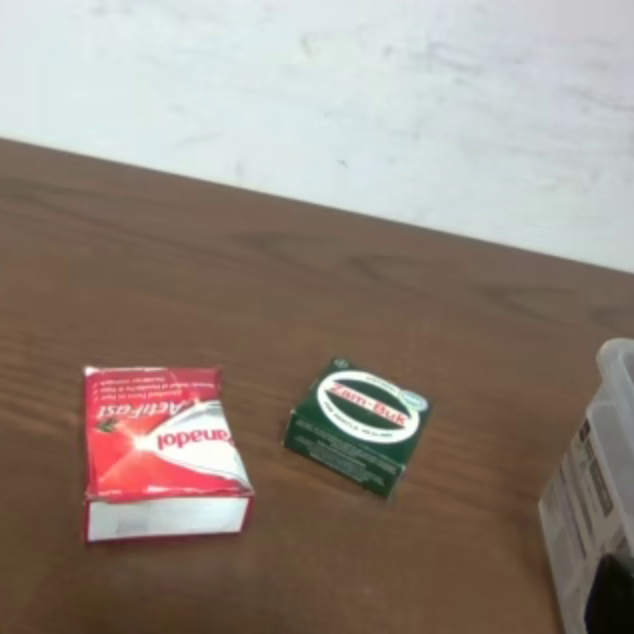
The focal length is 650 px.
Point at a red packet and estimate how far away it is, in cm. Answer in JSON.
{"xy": [169, 487], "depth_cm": 26.7}
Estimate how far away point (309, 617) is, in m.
0.269
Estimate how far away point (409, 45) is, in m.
0.515
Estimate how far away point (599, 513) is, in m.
0.270
